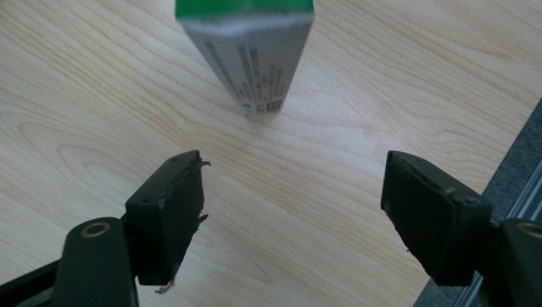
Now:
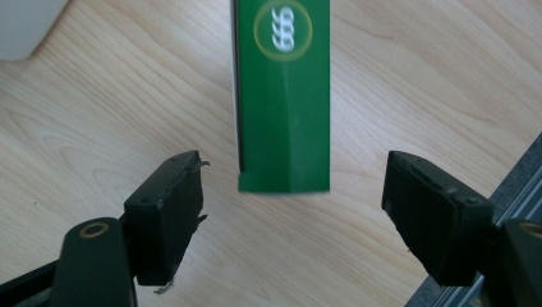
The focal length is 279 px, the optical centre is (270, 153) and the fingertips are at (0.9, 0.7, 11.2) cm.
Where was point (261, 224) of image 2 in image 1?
[254, 194]
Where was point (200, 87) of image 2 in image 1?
[172, 43]
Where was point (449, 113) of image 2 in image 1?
[455, 50]
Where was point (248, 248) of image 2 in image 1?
[241, 223]
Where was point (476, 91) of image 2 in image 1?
[482, 23]
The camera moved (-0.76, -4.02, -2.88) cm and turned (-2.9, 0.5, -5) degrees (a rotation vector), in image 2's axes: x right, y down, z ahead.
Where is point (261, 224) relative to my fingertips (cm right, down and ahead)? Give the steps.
In image 1: (254, 194)
Lens distortion: small
Corrected for the turn = (254, 194) rotated by (2.9, -0.5, 5) degrees = (249, 178)
Shift in y = 178 - 224 = -46 px
Pixels from centre = 178 - 153 = 25 px
Depth = (focal length * move down - pixels from centre * move ahead) / shift = (279 * (-4.02) - 25 * (-2.88)) / (-46) = (-1121.58 - (-72)) / (-46) = -1049.58 / (-46) = 22.8 cm
Right of the camera = (x - centre x) * depth / focal length = (261 - 270) * 22.8 / 279 = -0.7 cm
Down from the camera = (y - centre y) * depth / focal length = (224 - 153) * 22.8 / 279 = 5.8 cm
Offset = (right, down, depth) - fingertips = (-0.7, 5.8, 22.8) - (0.9, 0.7, 11.2) = (-1.6, 5.1, 11.6) cm
Between the fingers? no
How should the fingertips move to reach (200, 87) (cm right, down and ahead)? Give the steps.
In image 1: (172, 43)
Lens distortion: small
Corrected for the turn = (172, 43) rotated by (2.9, -0.5, 5) degrees = (178, 17)
Shift in y = 17 - 87 = -70 px
Pixels from centre = 17 - 153 = -136 px
Depth = (focal length * move down - pixels from centre * move ahead) / shift = (279 * (-4.02) - (-136) * (-2.88)) / (-70) = (-1121.58 - 391.68) / (-70) = -1513.26 / (-70) = 21.6 cm
Right of the camera = (x - centre x) * depth / focal length = (200 - 270) * 21.6 / 279 = -5.4 cm
Down from the camera = (y - centre y) * depth / focal length = (87 - 153) * 21.6 / 279 = -5.1 cm
Offset = (right, down, depth) - fingertips = (-5.4, -5.1, 21.6) - (0.9, 0.7, 11.2) = (-6.3, -5.8, 10.4) cm
Between the fingers? no
